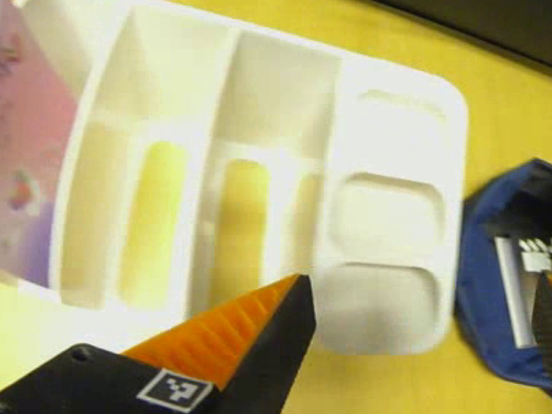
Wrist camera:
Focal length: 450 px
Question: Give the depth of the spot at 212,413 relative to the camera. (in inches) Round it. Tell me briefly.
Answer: From the viewpoint of this photo, the spot at 212,413 is 3 inches away.

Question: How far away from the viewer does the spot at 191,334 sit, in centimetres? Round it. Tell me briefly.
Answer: The range from the camera to the spot at 191,334 is 12 centimetres.

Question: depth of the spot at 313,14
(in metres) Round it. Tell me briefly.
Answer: The distance from the camera to the spot at 313,14 is 0.53 metres.

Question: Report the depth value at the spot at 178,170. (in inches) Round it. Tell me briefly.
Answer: From the viewpoint of this photo, the spot at 178,170 is 17 inches away.

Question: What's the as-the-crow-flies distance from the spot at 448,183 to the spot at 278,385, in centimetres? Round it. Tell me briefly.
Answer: The spot at 278,385 lies at a distance from the spot at 448,183 of about 24 centimetres.

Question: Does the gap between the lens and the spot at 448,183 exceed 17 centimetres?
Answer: yes

